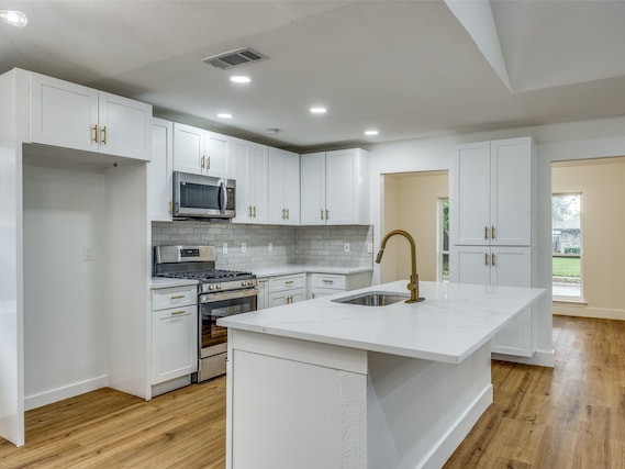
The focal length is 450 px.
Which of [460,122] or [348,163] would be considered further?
[348,163]

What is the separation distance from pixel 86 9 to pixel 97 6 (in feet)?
0.24

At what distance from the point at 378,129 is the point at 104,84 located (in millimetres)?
2525

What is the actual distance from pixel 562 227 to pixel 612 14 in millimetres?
5159

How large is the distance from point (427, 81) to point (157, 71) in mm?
1803

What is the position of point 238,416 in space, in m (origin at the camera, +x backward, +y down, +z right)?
(-2.10, 0.84, -0.34)

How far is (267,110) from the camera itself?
12.6 ft

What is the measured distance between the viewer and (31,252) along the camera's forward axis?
10.9 ft

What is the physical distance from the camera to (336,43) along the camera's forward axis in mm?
2485

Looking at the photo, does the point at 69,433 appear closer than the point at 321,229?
Yes

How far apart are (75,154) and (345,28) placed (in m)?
2.12

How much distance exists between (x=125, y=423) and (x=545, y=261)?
397 centimetres

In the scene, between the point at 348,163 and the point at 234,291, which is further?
the point at 348,163

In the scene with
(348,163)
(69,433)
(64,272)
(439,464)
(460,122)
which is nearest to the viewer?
(439,464)

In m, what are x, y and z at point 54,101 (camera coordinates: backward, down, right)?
(-2.89, -0.84, -1.64)

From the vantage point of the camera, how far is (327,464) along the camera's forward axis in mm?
1830

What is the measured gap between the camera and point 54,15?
2.23 m

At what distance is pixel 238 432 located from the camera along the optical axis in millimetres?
2096

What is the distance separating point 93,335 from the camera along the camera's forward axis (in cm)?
372

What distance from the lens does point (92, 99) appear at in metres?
3.10

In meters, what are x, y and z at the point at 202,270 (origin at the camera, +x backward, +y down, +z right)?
(-4.45, 0.35, -1.07)

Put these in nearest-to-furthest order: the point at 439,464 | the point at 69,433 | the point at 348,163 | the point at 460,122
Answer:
the point at 439,464 → the point at 69,433 → the point at 460,122 → the point at 348,163

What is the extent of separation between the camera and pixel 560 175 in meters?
7.09
